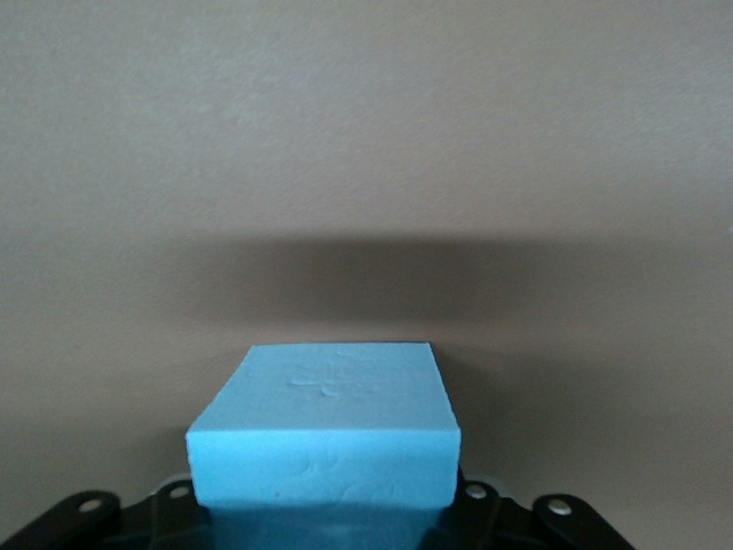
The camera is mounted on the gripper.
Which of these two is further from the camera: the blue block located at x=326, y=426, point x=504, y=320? Point x=504, y=320
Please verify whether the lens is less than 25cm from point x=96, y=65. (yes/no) Yes
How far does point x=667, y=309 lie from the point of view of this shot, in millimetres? Roughly 156mm
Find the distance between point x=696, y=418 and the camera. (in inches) Roughly 6.6in
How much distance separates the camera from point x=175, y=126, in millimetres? Roughly 132mm
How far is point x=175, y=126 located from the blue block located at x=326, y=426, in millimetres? Roughly 98mm
